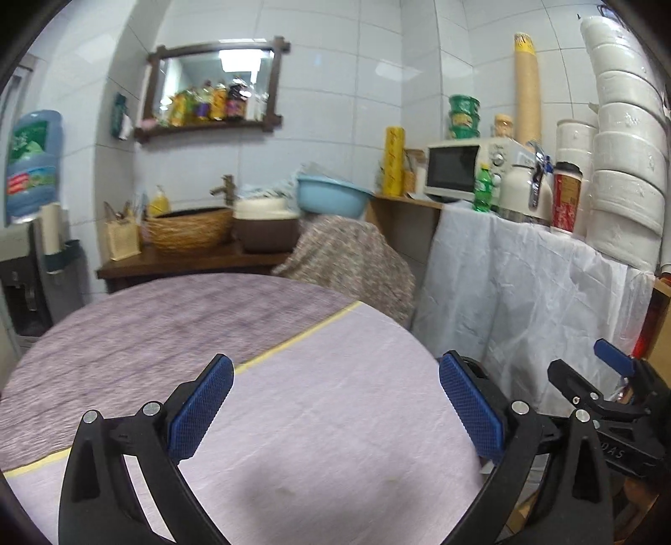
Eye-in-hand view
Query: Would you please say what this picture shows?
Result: A gripper with blue textured pads is held in front of a round covered table in a white-tiled room with kitchen items along the walls.
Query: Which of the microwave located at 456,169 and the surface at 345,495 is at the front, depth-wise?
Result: the surface at 345,495
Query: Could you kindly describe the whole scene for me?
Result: A round table with a two-part covering divided by a yellow stripe fills the foreground, with black gripper fingers with blue pads in front of it. Behind it, a wooden counter holds a woven basket and a blue basin beneath a framed mirror on a white-tiled wall. To the right, a microwave, a kettle and a tall stack of white containers stand near a surface draped in a white cover, while a water dispenser stands on the left.
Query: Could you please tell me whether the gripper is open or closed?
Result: The gripper is open.
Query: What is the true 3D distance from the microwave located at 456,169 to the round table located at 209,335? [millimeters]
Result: 972 millimetres
